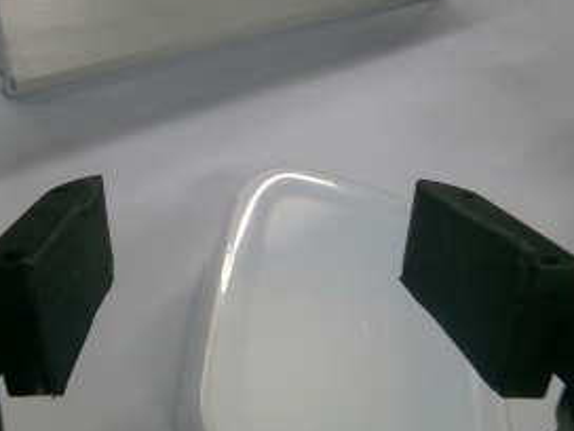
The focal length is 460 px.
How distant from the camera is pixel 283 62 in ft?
1.076

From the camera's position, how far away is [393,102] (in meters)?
0.349

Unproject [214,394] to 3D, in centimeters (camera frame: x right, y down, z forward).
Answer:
(-2.2, 5.4, 13.6)

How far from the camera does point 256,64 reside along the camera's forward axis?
317 millimetres

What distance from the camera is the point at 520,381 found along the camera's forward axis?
3.34 inches

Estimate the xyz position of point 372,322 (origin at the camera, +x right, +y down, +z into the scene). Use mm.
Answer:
(30, 38, 169)

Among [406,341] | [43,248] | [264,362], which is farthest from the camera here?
[406,341]

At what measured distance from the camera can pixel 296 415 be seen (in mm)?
142

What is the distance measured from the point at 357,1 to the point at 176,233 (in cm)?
25.9

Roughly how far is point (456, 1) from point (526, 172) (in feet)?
0.657

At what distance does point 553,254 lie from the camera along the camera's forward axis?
8.1 cm

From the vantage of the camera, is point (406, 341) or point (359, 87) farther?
point (359, 87)

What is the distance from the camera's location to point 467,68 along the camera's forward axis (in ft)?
1.333

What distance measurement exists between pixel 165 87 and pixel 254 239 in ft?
0.504

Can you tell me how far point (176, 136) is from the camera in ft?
0.858

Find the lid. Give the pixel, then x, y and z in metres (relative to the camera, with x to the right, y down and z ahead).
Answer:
[340,324], at (0.018, 0.038, 0.164)

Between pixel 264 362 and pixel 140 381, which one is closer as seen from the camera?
pixel 264 362

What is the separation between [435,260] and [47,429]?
6.26 inches
